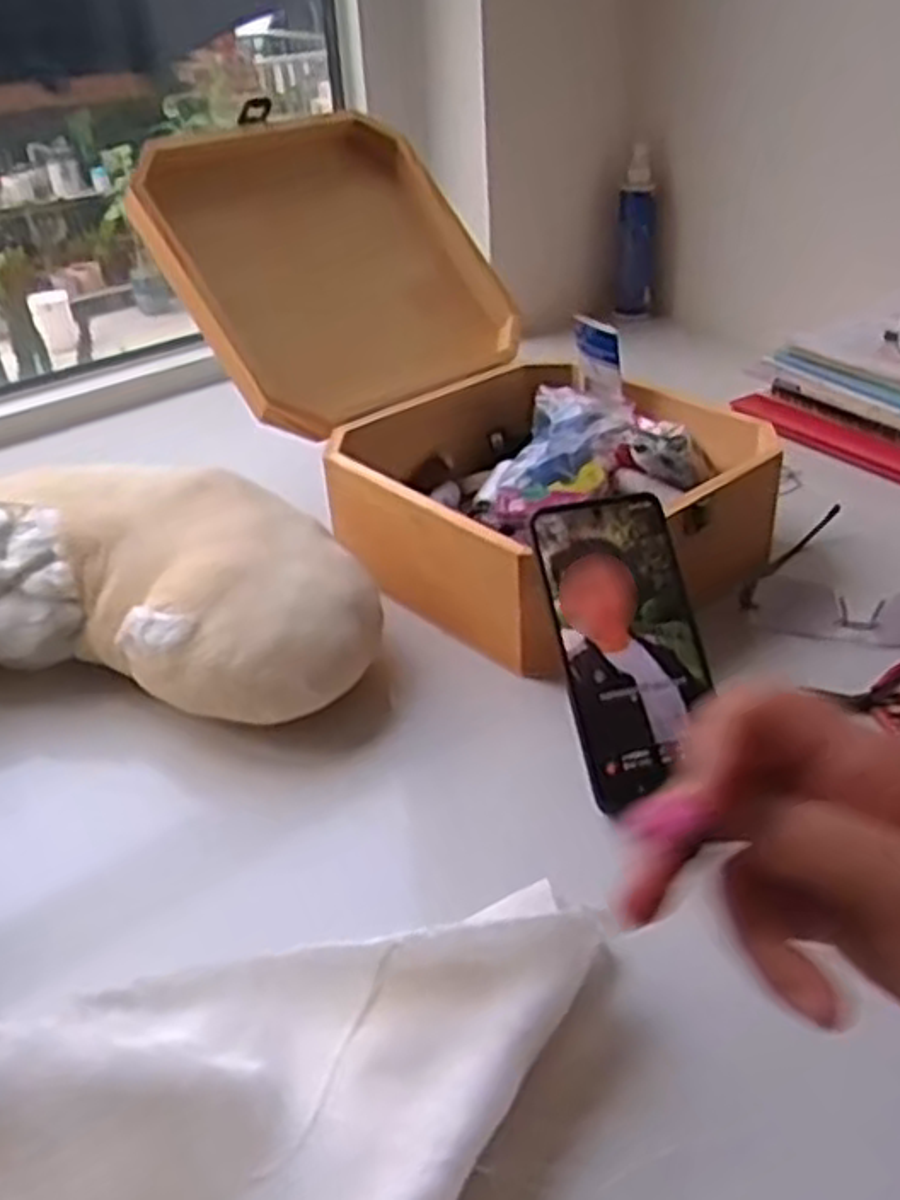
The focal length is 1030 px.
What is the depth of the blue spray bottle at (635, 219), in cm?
113.7
